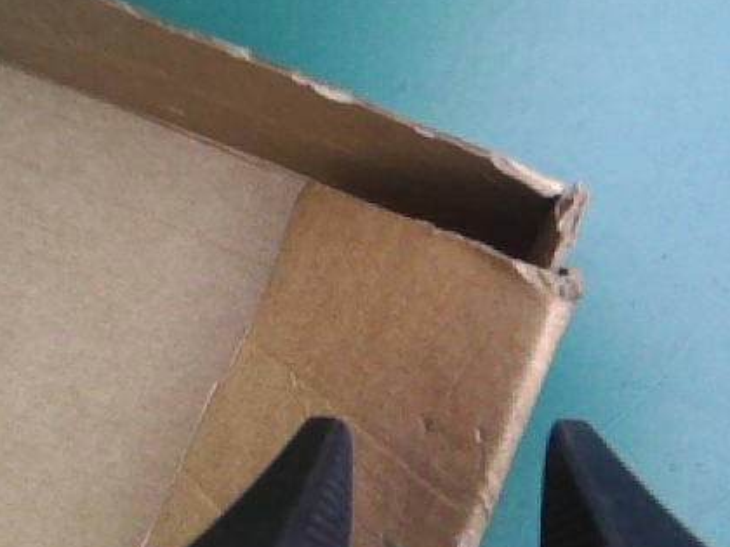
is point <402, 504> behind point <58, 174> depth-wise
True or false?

False

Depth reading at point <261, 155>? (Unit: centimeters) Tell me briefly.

Close to 25.9 cm.

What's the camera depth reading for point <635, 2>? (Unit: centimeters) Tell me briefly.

About 25.4 cm.

